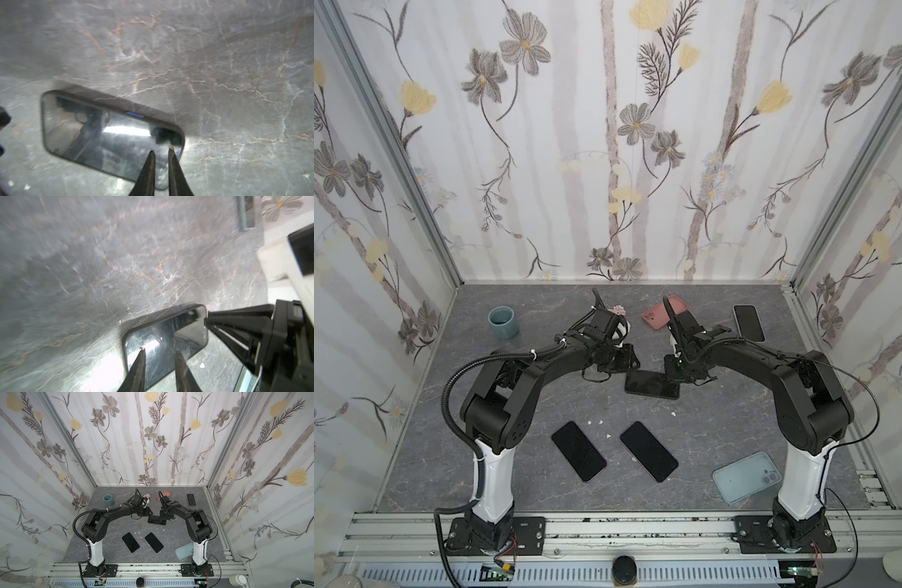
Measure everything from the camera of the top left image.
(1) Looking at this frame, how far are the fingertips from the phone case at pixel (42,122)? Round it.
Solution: Close to 0.15 meters.
